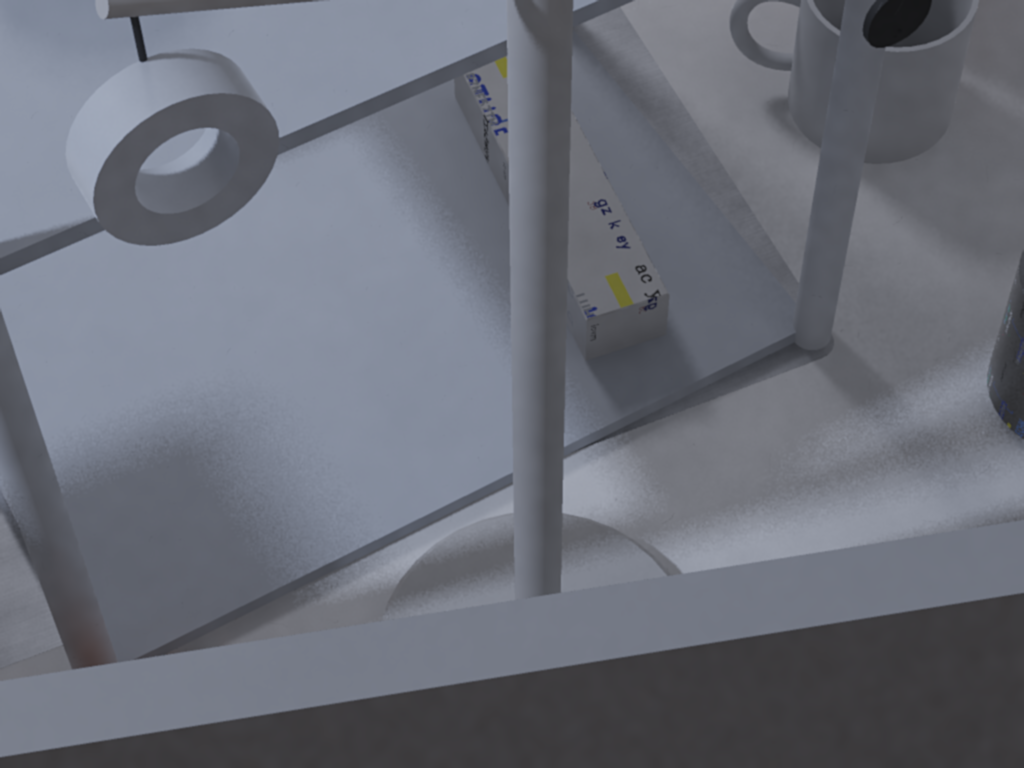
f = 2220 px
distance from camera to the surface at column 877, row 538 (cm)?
107.5
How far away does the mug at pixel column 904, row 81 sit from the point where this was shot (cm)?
115.5
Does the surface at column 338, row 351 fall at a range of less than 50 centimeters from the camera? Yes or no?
no
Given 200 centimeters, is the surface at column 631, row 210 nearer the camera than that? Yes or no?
yes
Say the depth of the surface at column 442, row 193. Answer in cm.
118.8
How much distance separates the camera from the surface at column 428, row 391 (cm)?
111.5
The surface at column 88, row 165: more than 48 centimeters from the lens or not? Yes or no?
yes
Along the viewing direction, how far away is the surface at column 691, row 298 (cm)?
114.7
